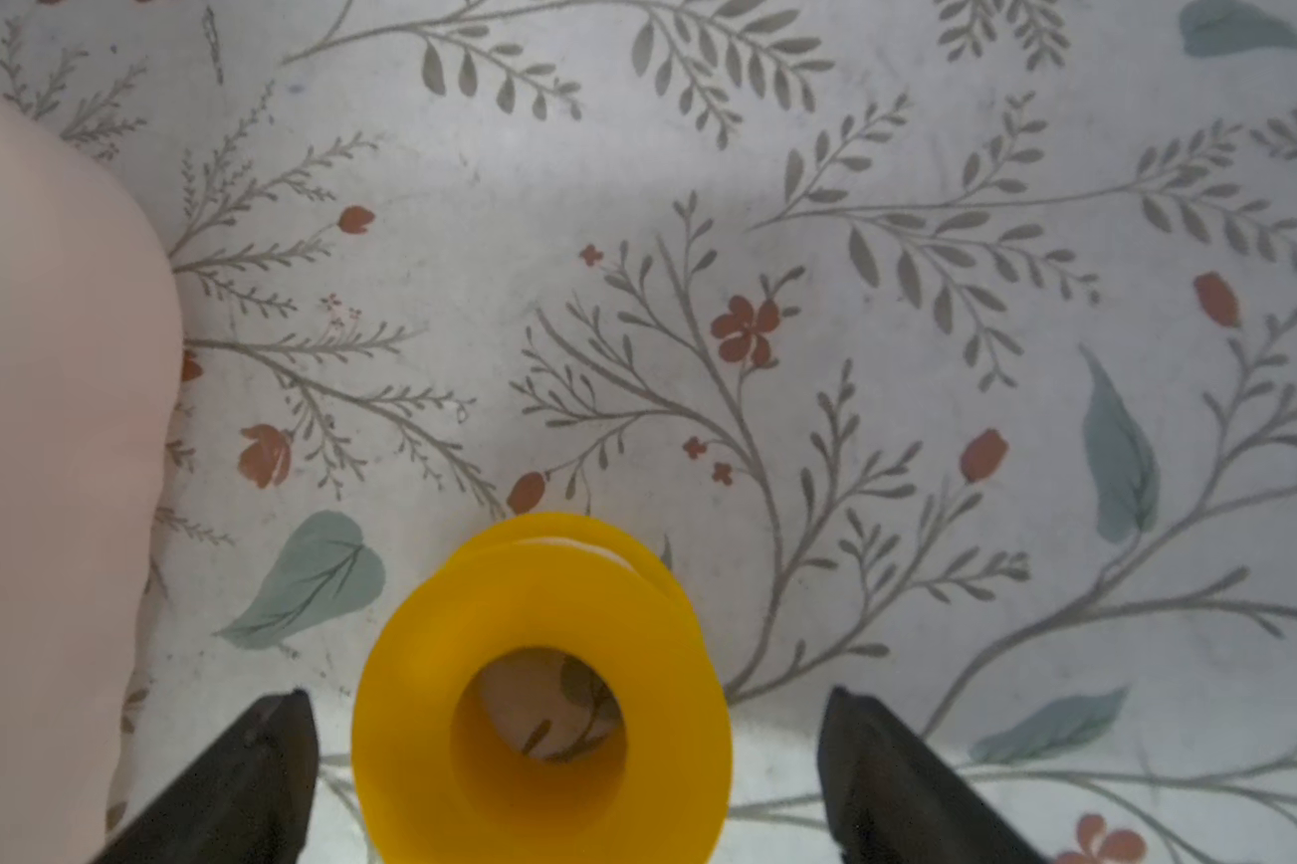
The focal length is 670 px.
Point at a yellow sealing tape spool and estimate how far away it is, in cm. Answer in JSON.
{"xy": [549, 857], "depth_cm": 10.1}
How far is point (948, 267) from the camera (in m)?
0.127
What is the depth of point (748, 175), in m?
0.131
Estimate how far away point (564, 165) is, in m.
0.134
